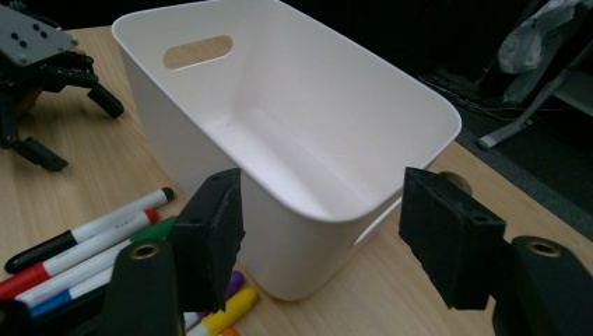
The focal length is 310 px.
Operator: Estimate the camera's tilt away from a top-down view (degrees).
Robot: 43
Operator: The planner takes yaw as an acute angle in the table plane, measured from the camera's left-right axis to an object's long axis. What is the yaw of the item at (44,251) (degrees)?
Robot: 42
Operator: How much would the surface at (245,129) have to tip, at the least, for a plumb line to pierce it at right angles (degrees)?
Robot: 2
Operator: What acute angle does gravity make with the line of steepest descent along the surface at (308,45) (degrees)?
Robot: 1
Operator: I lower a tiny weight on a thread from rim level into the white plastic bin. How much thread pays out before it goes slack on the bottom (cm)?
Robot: 14.4
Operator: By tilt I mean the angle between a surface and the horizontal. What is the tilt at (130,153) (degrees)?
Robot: 0
